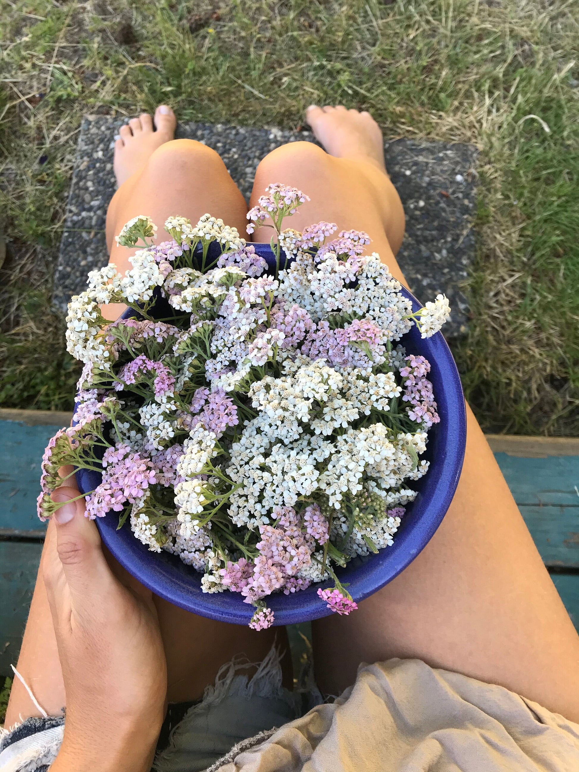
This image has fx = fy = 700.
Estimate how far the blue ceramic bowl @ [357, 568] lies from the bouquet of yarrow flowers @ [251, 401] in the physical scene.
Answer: I get 13.6 centimetres.
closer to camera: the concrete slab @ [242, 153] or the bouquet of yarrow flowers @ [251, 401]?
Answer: The bouquet of yarrow flowers is nearer the lens.
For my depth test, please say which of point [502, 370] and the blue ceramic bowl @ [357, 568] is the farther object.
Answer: My answer is point [502, 370].
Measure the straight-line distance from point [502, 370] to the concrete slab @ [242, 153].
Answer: ~43.5 centimetres
